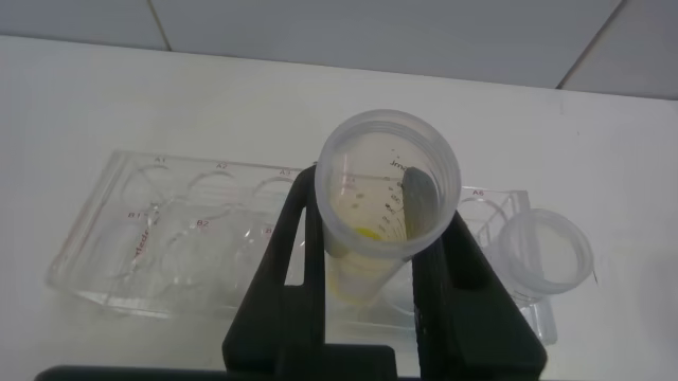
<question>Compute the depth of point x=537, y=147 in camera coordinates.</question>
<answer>The camera is 30 centimetres from point x=537, y=147.</answer>
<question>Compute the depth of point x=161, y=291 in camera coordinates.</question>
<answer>The camera is 23 centimetres from point x=161, y=291.</answer>
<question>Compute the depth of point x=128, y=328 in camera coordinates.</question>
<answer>The camera is 22 centimetres from point x=128, y=328.</answer>
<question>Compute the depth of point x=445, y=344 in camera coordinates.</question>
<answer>The camera is 7 centimetres from point x=445, y=344.</answer>
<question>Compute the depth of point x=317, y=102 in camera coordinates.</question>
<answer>The camera is 32 centimetres from point x=317, y=102.</answer>
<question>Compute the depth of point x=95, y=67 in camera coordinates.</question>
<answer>The camera is 34 centimetres from point x=95, y=67.</answer>
